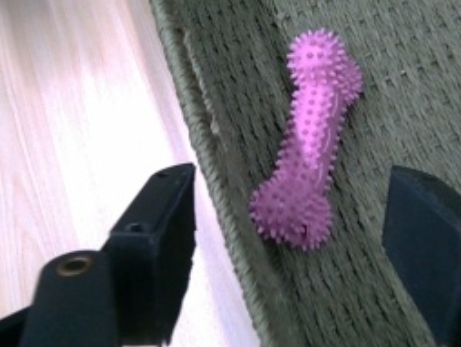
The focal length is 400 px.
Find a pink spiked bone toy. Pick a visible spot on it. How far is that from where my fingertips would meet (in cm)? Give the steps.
Where the fingertips would meet: pixel (282, 186), depth ≈ 11.2 cm
Pink spiked bone toy: pixel (291, 213), depth ≈ 19.3 cm
Ahead = object depth − fingertip depth = 19.3 − 11.2 = 8.1 cm
Right of the fingertips ≈ 1.1 cm
Down from the fingertips ≈ 1.8 cm
Distance = √(ahead² + right² + down²) = √(8.1² + 1.1² + 1.8²) = 8.4 cm
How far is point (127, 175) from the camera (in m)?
0.280
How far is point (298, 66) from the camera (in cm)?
21.3
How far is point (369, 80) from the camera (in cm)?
25.5
